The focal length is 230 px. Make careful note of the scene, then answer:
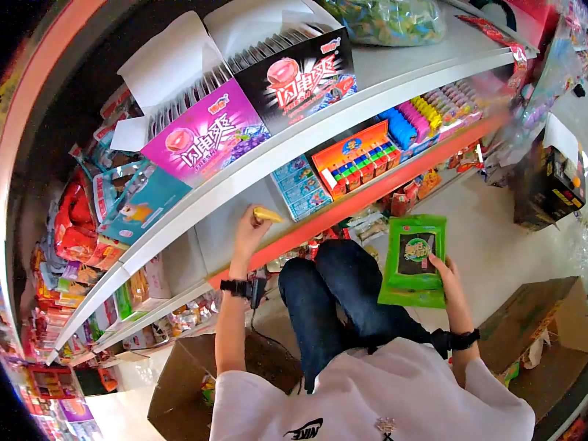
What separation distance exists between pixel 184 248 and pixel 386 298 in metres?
0.603

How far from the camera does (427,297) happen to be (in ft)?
1.248

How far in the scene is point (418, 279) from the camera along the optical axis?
0.383 meters

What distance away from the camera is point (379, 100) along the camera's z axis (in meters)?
0.278

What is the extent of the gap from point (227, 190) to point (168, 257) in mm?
501

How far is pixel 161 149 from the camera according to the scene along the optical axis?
0.229 m

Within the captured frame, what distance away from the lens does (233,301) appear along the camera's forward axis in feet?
1.423

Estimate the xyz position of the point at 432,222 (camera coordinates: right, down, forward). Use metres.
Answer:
(0.303, 0.005, 0.431)

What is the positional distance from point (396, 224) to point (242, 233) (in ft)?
1.120

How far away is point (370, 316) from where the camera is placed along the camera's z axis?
1.615 ft

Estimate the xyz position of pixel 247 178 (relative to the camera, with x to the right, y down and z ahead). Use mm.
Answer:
(-68, -60, 315)

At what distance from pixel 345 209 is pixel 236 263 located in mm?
308

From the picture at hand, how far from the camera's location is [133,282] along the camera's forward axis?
62.4cm

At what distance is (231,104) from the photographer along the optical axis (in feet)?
0.733

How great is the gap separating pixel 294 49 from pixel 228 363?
511mm

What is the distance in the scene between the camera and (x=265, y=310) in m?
0.962

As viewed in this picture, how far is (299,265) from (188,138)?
17.81 inches

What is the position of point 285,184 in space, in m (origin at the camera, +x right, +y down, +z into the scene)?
(-0.024, -0.096, 0.595)
